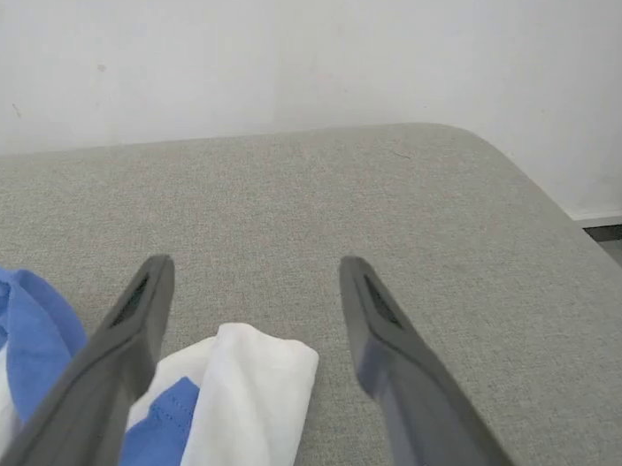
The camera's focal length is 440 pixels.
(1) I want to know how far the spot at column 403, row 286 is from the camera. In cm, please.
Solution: 31.4
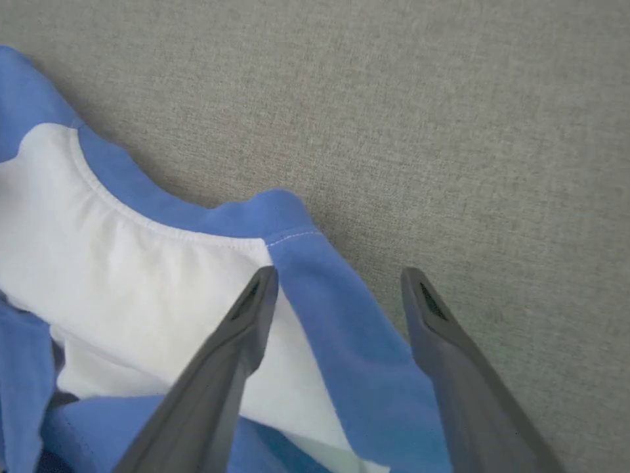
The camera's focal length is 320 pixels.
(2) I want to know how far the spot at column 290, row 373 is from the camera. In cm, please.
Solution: 10.9
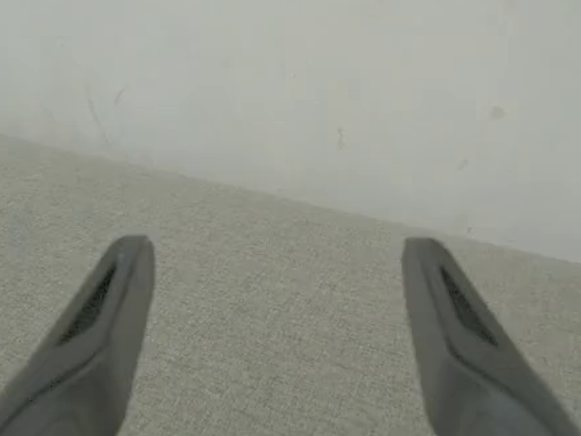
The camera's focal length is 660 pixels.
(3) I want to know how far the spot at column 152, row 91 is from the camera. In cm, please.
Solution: 62.5
